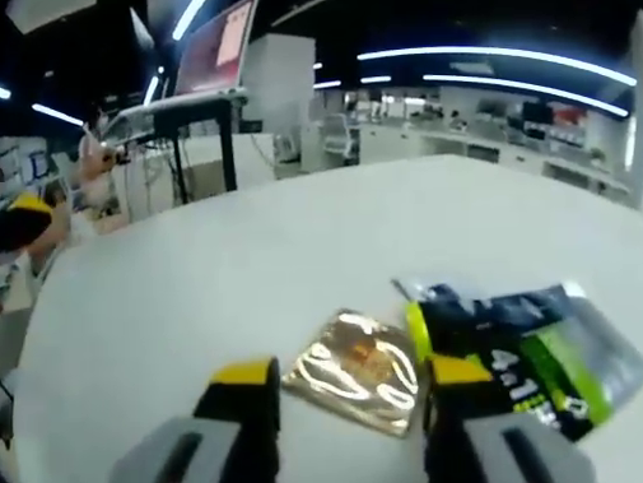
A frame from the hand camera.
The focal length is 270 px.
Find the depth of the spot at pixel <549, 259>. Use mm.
203 millimetres.
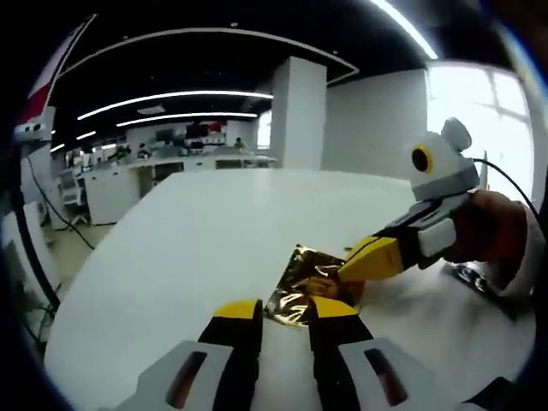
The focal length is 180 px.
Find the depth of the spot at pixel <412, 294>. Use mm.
127 millimetres.
